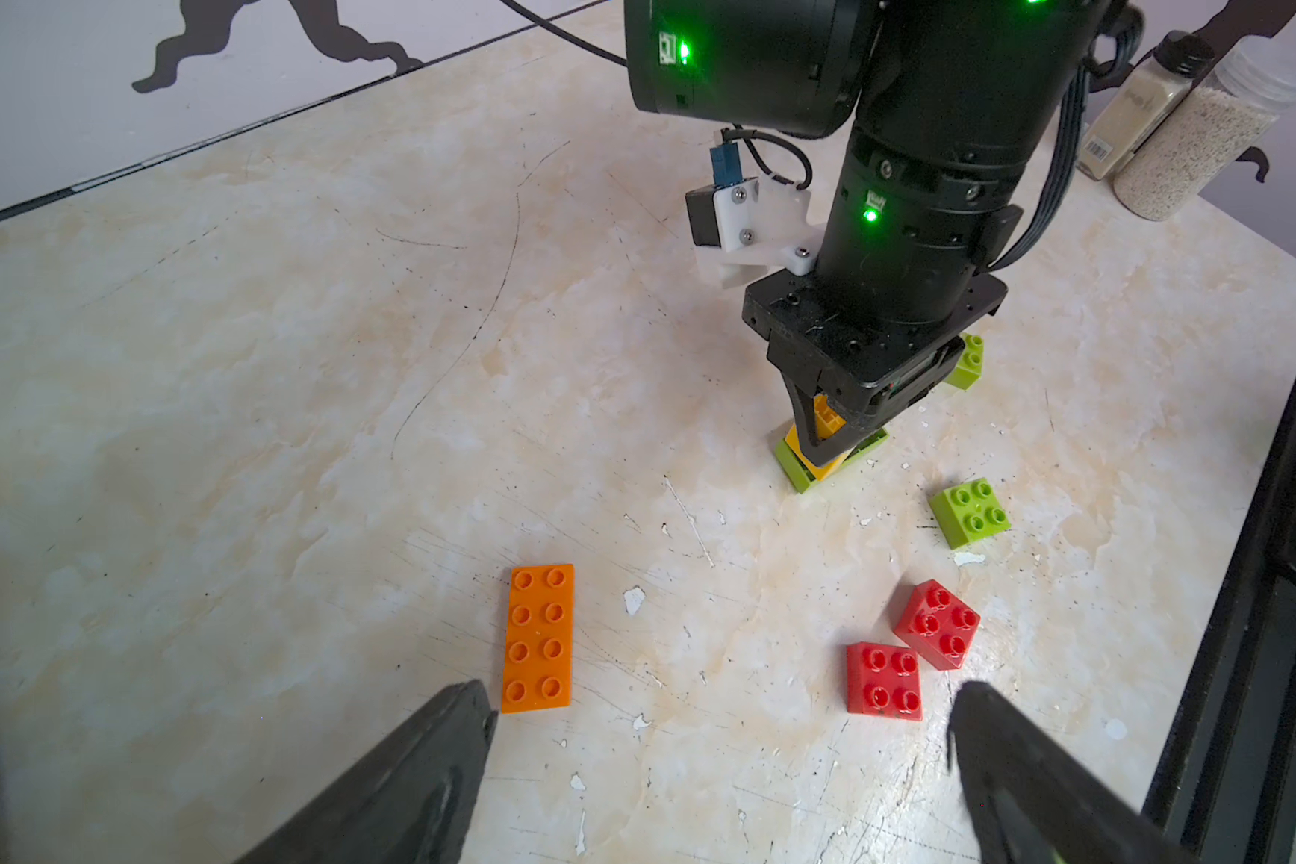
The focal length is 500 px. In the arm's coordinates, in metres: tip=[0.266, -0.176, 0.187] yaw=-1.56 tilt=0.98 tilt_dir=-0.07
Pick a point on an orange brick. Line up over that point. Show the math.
Orange brick: at (543, 586)
Spot straight below the gripper: (670, 718)
Error right in the image ≈ -0.068 m
Error up in the image ≈ 0.056 m
Image right, in the arm's axes = (cos(yaw), sin(yaw)) = (cos(-1.56), sin(-1.56)) = (0.011, -1.000)
Image up, in the arm's axes = (-sin(yaw), cos(yaw)) = (1.000, 0.011)
Move = error right × image right + error up × image up = -0.068 × (0.011, -1.000) + 0.056 × (1.000, 0.011) = (0.055, 0.069) m
New position = tip + move = (0.266, -0.176) + (0.055, 0.069) = (0.321, -0.107) m
Distance to move = √(0.055² + 0.069²) = 0.088 m
Lined up before the move (within 0.02 m)? 0.088 ≥ 0.02, so no
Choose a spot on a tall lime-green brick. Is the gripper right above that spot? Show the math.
Tall lime-green brick: at (970, 517)
Spot straight below the gripper: (670, 718)
Error right in the image ≈ 0.173 m
Error up in the image ≈ 0.096 m
Image right, in the arm's axes = (cos(yaw), sin(yaw)) = (cos(-1.56), sin(-1.56)) = (0.011, -1.000)
Image up, in the arm's axes = (-sin(yaw), cos(yaw)) = (1.000, 0.011)
Move = error right × image right + error up × image up = 0.173 × (0.011, -1.000) + 0.096 × (1.000, 0.011) = (0.098, -0.172) m
New position = tip + move = (0.266, -0.176) + (0.098, -0.172) = (0.364, -0.348) m
Distance to move = √(0.098² + (-0.172)²) = 0.198 m
Lined up (within 0.02 m)? 0.198 ≥ 0.02, so no
